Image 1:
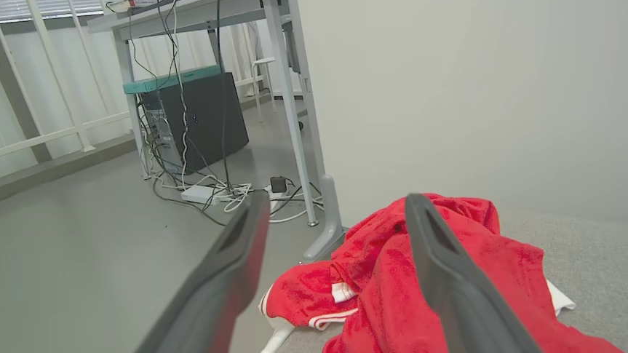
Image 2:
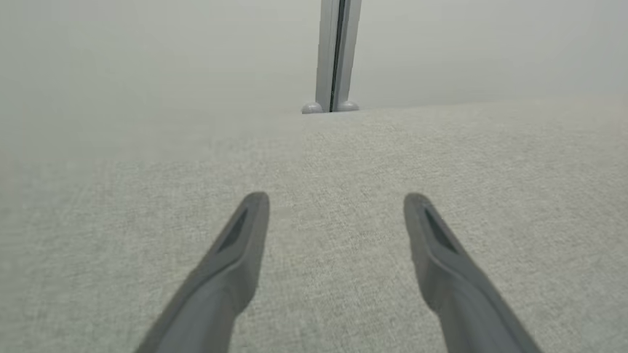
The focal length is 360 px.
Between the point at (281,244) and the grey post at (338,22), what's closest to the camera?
the point at (281,244)
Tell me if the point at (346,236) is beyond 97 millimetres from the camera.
yes
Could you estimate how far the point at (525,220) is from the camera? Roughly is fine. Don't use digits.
two hundred six millimetres
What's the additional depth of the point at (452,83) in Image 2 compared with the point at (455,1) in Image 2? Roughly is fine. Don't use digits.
ninety-three millimetres
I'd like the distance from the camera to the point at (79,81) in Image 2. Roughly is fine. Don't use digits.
five hundred thirty-eight millimetres
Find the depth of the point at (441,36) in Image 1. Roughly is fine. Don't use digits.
six hundred ninety-two millimetres
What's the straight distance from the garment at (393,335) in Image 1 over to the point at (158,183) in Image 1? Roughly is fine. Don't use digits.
two thousand one hundred ninety-seven millimetres
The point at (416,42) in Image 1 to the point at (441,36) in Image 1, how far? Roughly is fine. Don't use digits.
fifty-three millimetres
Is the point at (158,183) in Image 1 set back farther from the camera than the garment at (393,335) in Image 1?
yes
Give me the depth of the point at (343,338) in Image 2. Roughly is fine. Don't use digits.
one hundred forty-six millimetres
